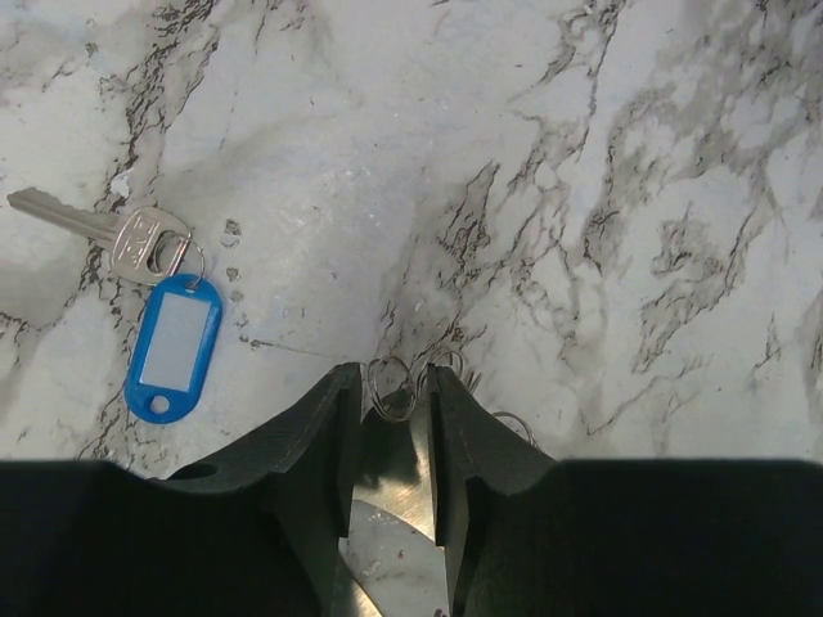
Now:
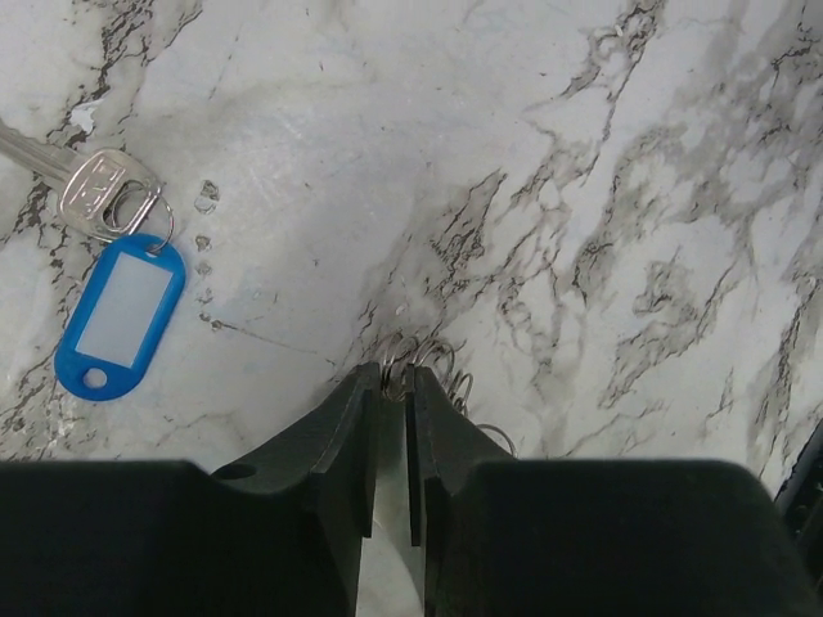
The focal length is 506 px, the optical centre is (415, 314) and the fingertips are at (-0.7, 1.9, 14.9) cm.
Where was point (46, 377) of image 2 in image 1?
[121, 408]
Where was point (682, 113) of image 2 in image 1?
[668, 73]
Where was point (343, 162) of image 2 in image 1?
[345, 182]
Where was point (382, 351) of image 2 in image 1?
[408, 346]
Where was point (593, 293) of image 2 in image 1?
[607, 262]
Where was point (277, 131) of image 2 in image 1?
[281, 166]
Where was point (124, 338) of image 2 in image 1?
[178, 367]
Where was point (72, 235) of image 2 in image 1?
[125, 285]
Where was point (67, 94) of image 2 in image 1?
[105, 169]
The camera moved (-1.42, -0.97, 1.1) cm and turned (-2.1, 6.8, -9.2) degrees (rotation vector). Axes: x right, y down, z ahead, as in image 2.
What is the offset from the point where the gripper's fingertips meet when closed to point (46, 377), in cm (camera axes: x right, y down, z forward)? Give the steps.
Match in image 1: (121, 408)
Lens distortion: small
Without the rotation = (121, 408) rotated by (2.1, -6.8, 9.2) degrees = (25, 339)
Disparity in y = 339 - 377 = -38 px
Pixels from centre = 339 - 314 = 25 px
Depth = (focal length * move down - pixels from centre * move ahead) / disparity = (506 * (-0.97) - 25 * 1.1) / (-38) = (-490.82 - 27.5) / (-38) = -518.32 / (-38) = 13.6 cm
Right of the camera ≈ -10.1 cm
Down from the camera ≈ 1.7 cm
From the fingertips = (right, down, depth) - fingertips = (-10.1, 1.7, 13.6) - (-0.7, 1.9, 14.9) = (-9.4, -0.2, -1.3) cm
Between the fingers? no
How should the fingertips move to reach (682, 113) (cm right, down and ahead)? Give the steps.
Match in image 1: (668, 73)
Lens distortion: small
Without the rotation = (668, 73) rotated by (2.1, -6.8, 9.2) degrees = (635, 101)
Disparity in x = 635 - 682 = -47 px
Pixels from centre = 635 - 415 = 220 px
Depth = (focal length * move right - pixels from centre * move ahead) / disparity = (506 * (-1.42) - 220 * 1.1) / (-47) = (-718.52 - 242) / (-47) = -960.52 / (-47) = 20.4 cm
Right of the camera ≈ 10.9 cm
Down from the camera ≈ -8.2 cm
From the fingertips = (right, down, depth) - fingertips = (10.9, -8.2, 20.4) - (-0.7, 1.9, 14.9) = (11.6, -10.1, 5.5) cm
Between the fingers? no
